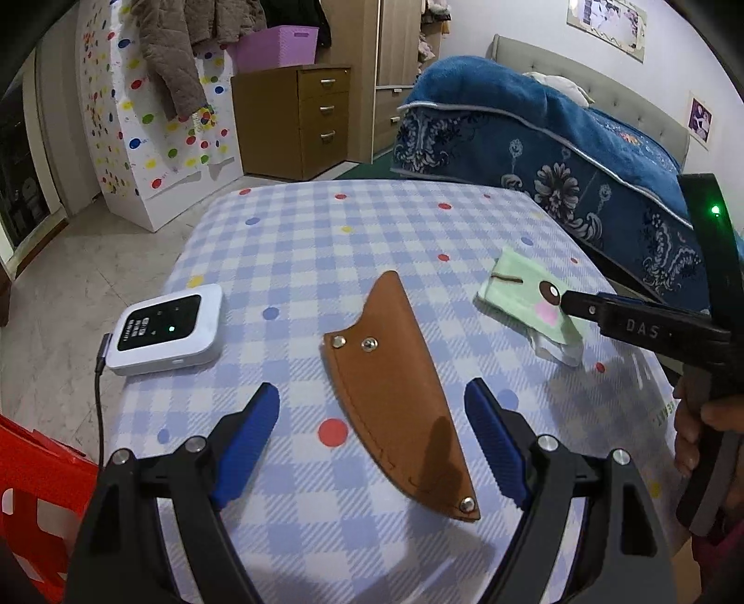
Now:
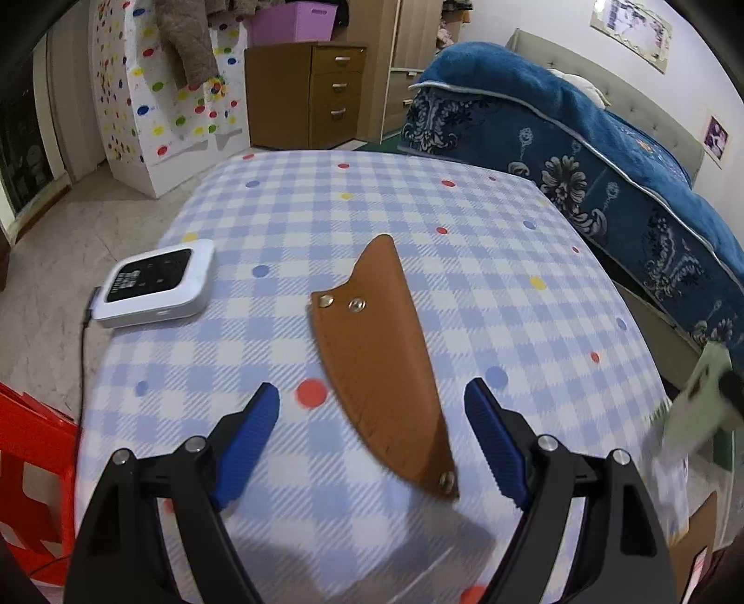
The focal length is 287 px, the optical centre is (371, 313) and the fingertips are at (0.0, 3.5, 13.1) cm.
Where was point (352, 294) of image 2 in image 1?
[364, 334]
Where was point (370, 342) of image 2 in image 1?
[385, 380]
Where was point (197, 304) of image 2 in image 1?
[212, 351]
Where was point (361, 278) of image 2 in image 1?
[371, 317]
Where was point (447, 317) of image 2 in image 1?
[456, 346]
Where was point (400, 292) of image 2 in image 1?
[409, 327]
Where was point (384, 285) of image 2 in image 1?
[394, 322]
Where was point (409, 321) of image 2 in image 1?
[421, 355]
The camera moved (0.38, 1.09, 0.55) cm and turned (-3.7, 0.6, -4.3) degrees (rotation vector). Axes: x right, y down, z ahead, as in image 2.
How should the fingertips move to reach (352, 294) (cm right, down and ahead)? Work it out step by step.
Same point in image 1: (364, 334)
Lens distortion: small
Without the rotation = (364, 334) rotated by (3.7, -0.6, 4.3) degrees = (360, 315)
Shift in y = 315 - 294 = 21 px
Pixels from centre = 315 - 313 = 2 px
Depth = (focal length · move down - pixels from centre · move ahead) / shift = (287 · 1.09 - 2 · 0.55) / 21 = (312.83 - 1.1) / 21 = 311.73 / 21 = 14.8 cm
Right of the camera = (x - centre x) · depth / focal length = (352 - 371) · 14.8 / 287 = -1.0 cm
Down from the camera = (y - centre y) · depth / focal length = (294 - 313) · 14.8 / 287 = -1.0 cm
From the fingertips = (right, down, depth) - fingertips = (-1.0, -1.0, 14.8) - (0.0, 3.5, 13.1) = (-1.0, -4.5, 1.7) cm
If I closed now, would that point be between the fingertips? no
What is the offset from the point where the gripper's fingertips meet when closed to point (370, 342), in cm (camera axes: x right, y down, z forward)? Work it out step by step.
Same point in image 1: (385, 380)
Lens distortion: too large to triangulate
Estimated depth ≈ 13.7 cm
Right of the camera = (x - centre x) · depth / focal length = (370 - 371) · 13.7 / 287 = 0.0 cm
Down from the camera = (y - centre y) · depth / focal length = (342 - 313) · 13.7 / 287 = 1.4 cm
From the fingertips = (right, down, depth) - fingertips = (0.0, 1.4, 13.7) - (0.0, 3.5, 13.1) = (0.0, -2.1, 0.6) cm
If I closed now, would that point be between the fingertips? no
